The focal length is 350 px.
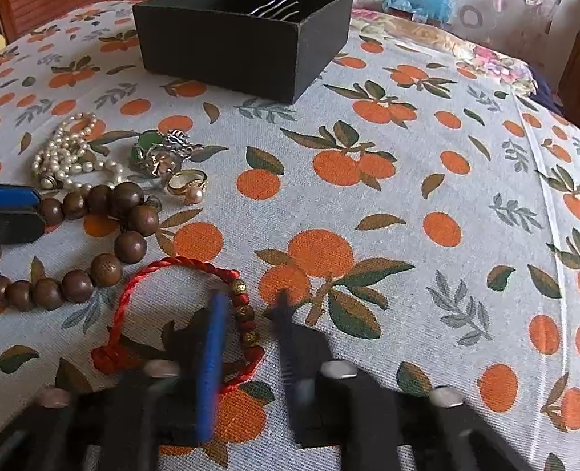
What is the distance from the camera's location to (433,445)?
62 millimetres

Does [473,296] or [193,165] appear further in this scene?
[193,165]

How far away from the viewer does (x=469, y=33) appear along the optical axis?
5.200 ft

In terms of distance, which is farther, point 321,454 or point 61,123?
point 61,123

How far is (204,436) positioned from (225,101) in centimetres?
19.7

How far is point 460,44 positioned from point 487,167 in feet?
4.074

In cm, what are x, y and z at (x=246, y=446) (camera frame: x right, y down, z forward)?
(-1.2, 7.0, 10.1)

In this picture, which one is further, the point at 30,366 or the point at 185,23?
the point at 185,23

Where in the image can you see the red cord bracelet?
(159, 287)

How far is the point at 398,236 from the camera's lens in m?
0.158

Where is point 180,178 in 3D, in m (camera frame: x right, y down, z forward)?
(-0.055, -0.028, 0.168)

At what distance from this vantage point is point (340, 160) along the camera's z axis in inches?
7.30

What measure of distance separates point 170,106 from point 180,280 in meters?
0.128

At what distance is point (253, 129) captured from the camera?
19.6 cm

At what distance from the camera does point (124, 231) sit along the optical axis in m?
0.133

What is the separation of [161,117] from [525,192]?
0.235m

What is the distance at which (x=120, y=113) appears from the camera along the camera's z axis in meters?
0.201

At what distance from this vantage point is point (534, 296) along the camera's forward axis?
14.2 centimetres
